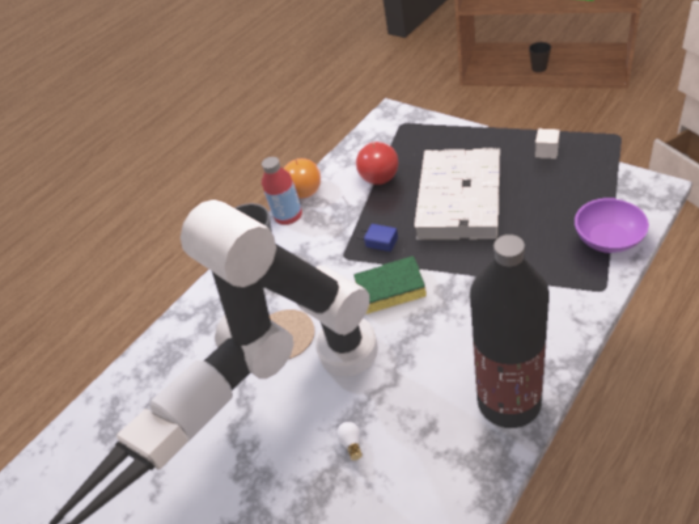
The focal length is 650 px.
Depth of the spot at pixel x=101, y=349 minus depth of the sponge at pixel x=392, y=283? 104.7 centimeters behind.
Which is the closer of the two, the spot at pixel x=487, y=366 or the bottle at pixel x=280, y=193? I'd say the spot at pixel x=487, y=366.
How far is the book at pixel x=458, y=195 from where the picture was taken? The camera is 114.1 centimeters from the book at pixel x=458, y=195.
79 centimeters — is the cube at pixel x=547, y=143 closer than that to the camera? No
Tell me how far it is between the bottle at pixel x=280, y=193 and the cube at pixel x=547, y=143. Roughly 49.3 centimeters.
Depth-wise, the spot at pixel x=556, y=350 or the spot at pixel x=381, y=148: which comes first? Pretty sure it's the spot at pixel x=556, y=350.
Which of the spot at pixel x=303, y=446 and the spot at pixel x=49, y=411 is at the greater distance from the camera? That would be the spot at pixel x=49, y=411.
